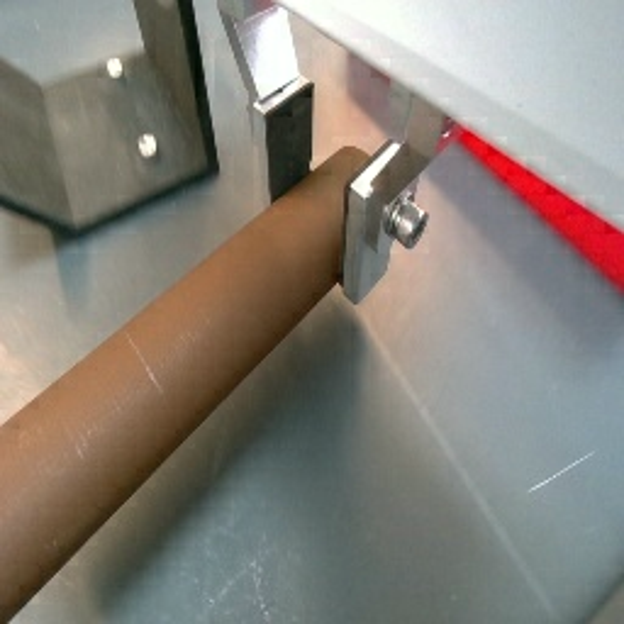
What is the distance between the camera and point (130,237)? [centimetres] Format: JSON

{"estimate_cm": 19.3}

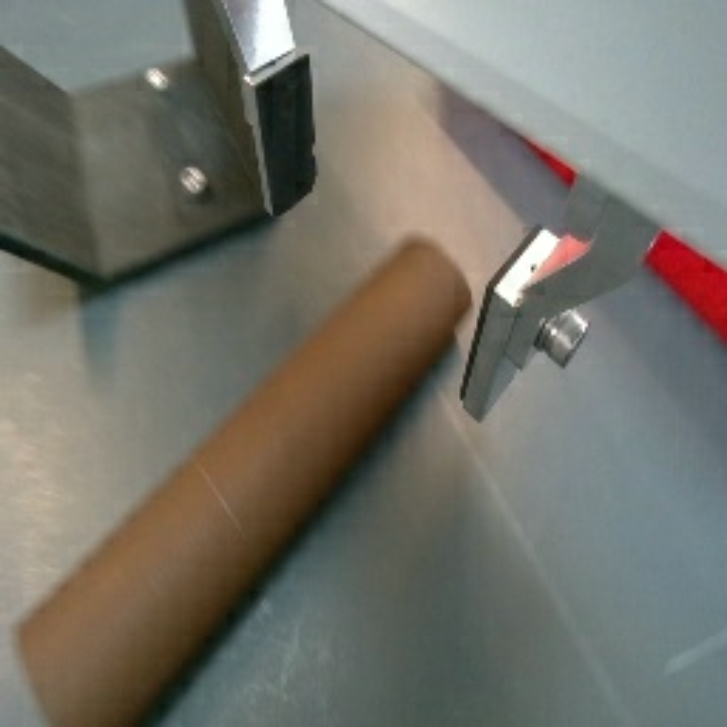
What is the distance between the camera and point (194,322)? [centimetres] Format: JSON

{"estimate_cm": 17.7}

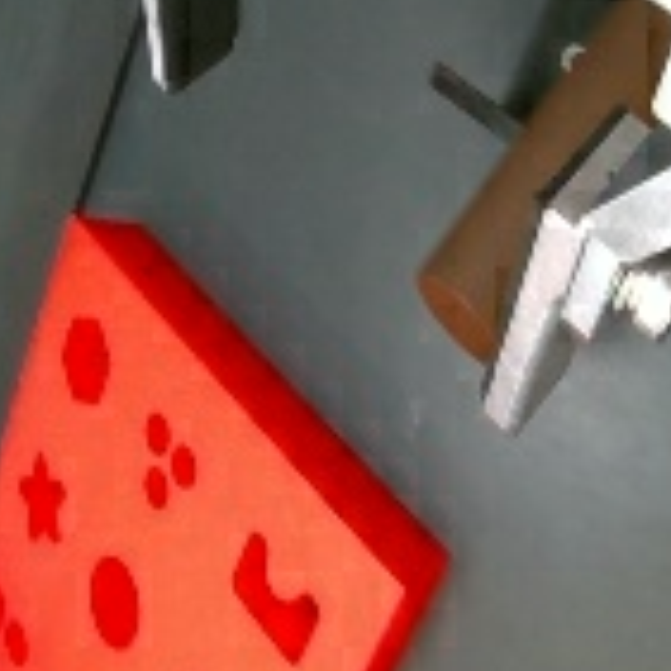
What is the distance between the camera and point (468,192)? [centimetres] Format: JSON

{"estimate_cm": 33.3}

